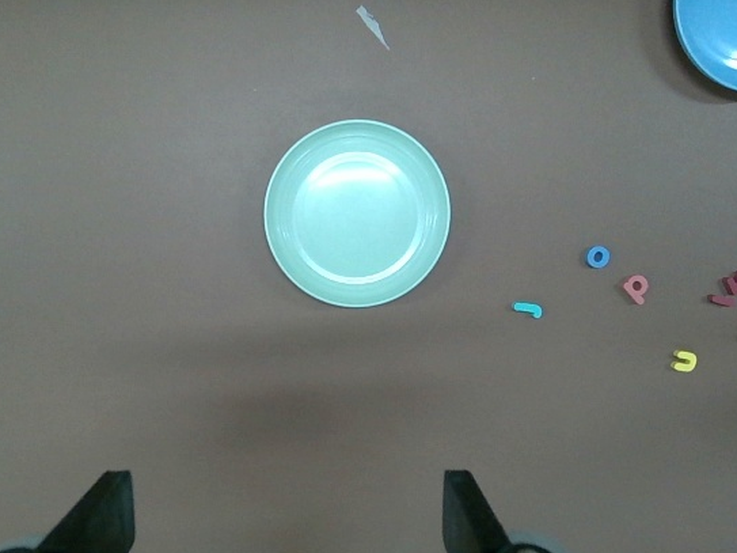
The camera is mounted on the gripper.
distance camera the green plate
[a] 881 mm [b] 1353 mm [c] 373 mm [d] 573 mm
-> [d]
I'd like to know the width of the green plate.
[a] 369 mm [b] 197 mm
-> [b]
